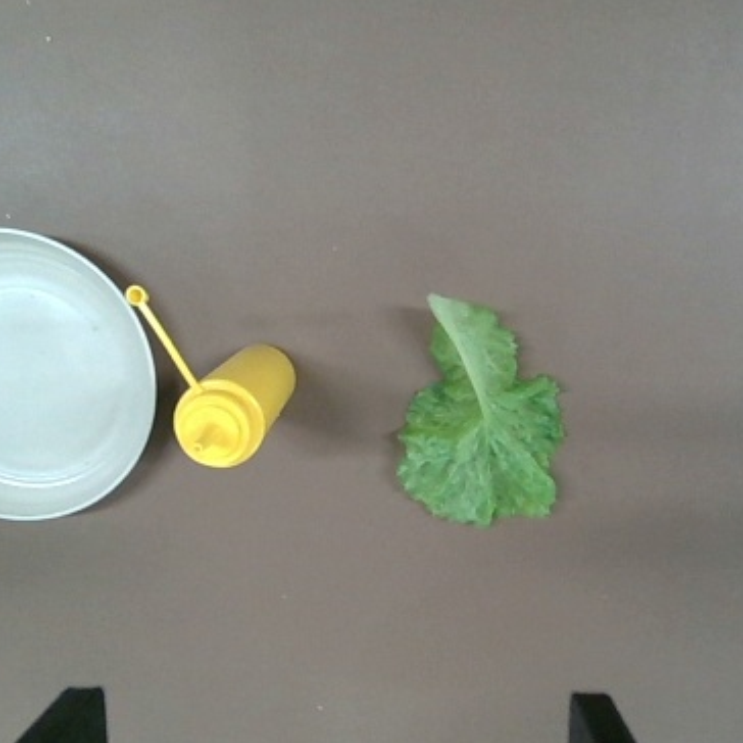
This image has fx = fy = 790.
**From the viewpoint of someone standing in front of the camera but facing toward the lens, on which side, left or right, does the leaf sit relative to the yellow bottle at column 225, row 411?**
left

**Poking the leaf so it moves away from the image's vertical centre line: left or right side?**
left

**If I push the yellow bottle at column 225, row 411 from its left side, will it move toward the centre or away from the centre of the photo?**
toward the centre

